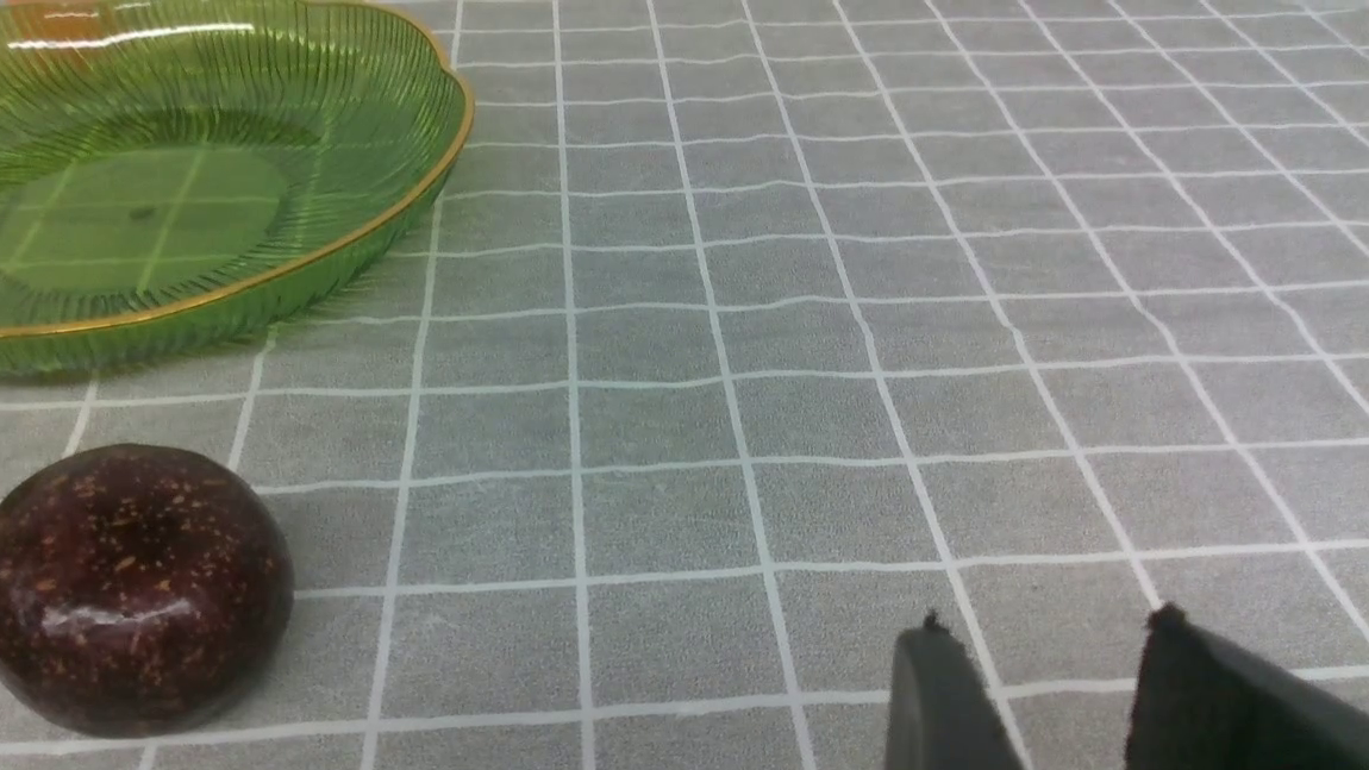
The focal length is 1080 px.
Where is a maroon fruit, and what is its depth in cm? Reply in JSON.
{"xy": [125, 589], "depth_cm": 22.4}
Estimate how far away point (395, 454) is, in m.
0.321
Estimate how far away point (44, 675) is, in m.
0.220
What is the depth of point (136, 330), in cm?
31.6
